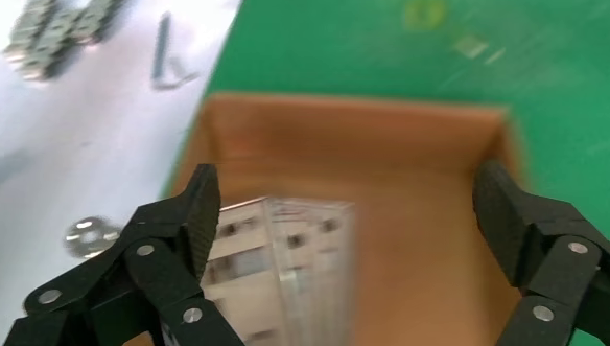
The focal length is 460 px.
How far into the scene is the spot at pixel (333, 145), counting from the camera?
About 11.5 inches.
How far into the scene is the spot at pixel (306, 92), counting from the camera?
About 13.9 inches.
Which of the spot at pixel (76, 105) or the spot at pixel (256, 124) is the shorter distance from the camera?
The spot at pixel (256, 124).
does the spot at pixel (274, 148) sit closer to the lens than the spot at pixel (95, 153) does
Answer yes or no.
Yes.
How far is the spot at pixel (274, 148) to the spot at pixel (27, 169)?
About 10.9 inches.
